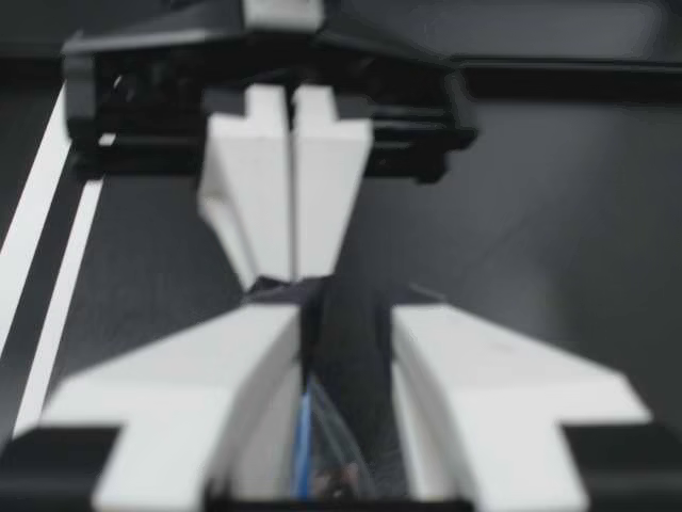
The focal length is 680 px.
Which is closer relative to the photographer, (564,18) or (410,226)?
(410,226)

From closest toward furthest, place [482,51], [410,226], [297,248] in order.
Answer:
1. [297,248]
2. [410,226]
3. [482,51]

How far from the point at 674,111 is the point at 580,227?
0.163 m

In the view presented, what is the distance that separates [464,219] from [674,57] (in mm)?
288

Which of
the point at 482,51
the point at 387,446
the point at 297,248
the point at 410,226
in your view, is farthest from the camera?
the point at 482,51

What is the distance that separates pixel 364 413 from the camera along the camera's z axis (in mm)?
350

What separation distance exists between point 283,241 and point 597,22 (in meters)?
0.491

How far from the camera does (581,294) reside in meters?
0.405

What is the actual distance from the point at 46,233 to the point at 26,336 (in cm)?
7.3

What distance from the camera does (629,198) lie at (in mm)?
460

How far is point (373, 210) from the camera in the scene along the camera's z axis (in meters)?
0.436

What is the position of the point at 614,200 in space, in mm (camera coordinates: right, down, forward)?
(187, -45, 458)

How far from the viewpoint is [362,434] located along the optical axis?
1.124ft

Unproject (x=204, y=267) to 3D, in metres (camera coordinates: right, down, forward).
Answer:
(-0.079, 0.001, 0.400)

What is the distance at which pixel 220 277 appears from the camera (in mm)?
396

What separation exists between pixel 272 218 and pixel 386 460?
161 millimetres

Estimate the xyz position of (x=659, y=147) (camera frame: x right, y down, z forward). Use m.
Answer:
(0.235, -0.086, 0.496)

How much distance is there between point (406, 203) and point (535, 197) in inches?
3.47

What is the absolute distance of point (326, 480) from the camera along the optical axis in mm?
321

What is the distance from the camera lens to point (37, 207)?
42.2 centimetres

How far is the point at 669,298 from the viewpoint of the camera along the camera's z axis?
40.9cm

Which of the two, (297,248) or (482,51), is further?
(482,51)

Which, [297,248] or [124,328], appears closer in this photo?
[297,248]
